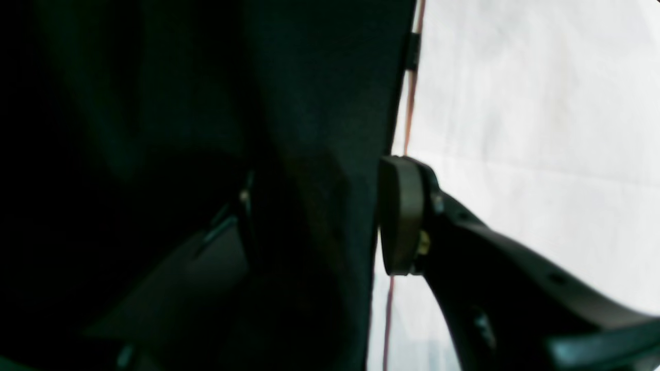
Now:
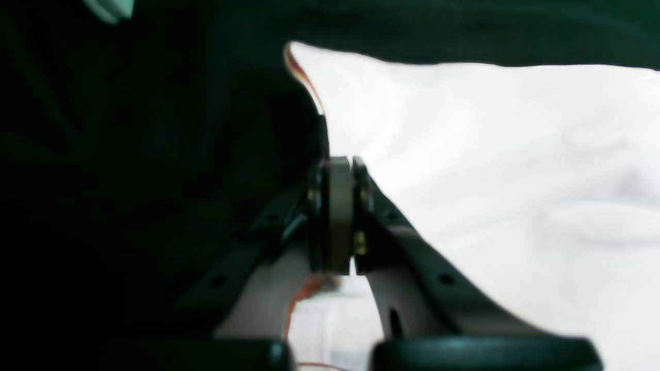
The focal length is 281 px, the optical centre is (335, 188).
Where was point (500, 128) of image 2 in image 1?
out of view
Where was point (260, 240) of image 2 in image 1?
on the gripper
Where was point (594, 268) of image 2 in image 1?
out of view
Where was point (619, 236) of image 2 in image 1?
out of view
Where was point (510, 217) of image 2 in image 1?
out of view
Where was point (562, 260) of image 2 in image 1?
out of view
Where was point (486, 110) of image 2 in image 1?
out of view
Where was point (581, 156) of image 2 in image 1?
out of view
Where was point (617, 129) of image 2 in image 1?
out of view
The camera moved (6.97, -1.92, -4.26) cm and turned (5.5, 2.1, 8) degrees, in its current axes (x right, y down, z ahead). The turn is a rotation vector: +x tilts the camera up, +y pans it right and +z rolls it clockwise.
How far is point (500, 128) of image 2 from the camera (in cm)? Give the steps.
Match in image 1: out of view, so can't triangulate
Depth by eye ≈ 18.8 cm
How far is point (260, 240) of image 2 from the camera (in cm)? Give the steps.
Match in image 1: it moves with the camera, so can't triangulate
Depth by eye ≈ 7.5 cm
